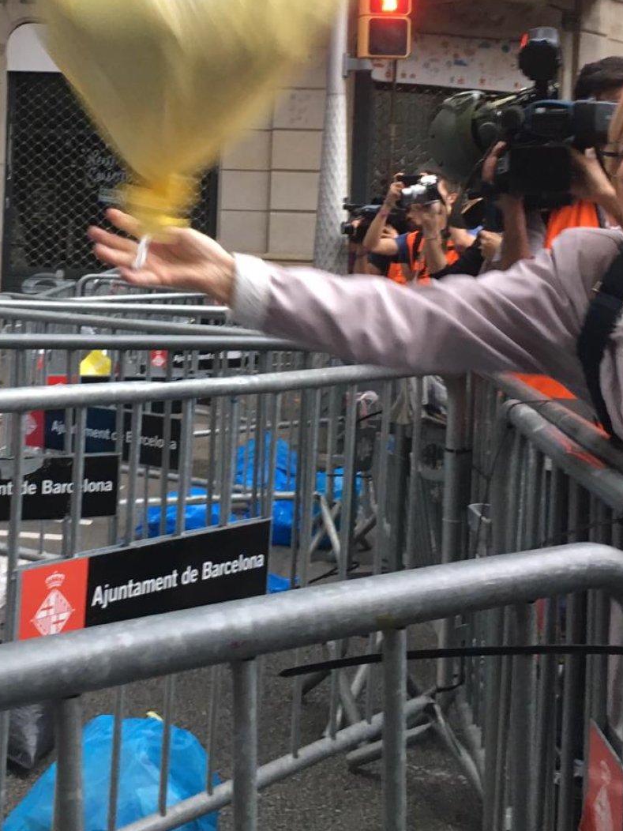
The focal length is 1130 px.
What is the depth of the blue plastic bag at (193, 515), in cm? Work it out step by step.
Opposite edges: (135, 528), (220, 511)
True size ≈ 25.6 cm
Size in pixels = √((220 − 135)² + (528 − 511)²) = 87 px
Distance = focal length × true size ÷ size in pixels = 1130 × 25.6 ÷ 87 = 332.5 cm
